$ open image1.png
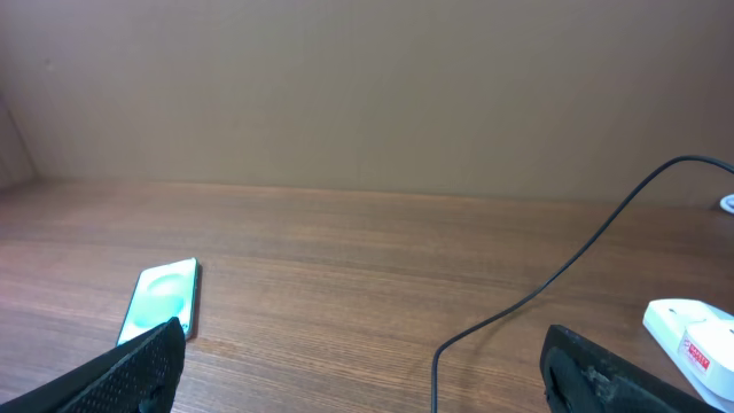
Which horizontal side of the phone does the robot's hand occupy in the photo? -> right
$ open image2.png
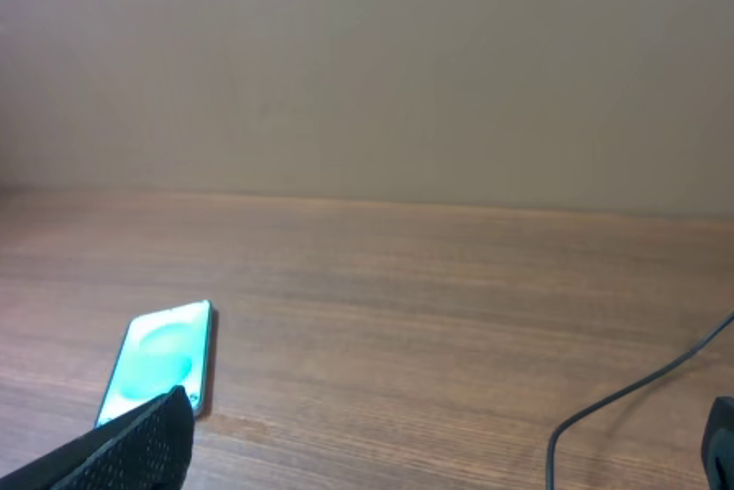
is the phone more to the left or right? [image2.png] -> left
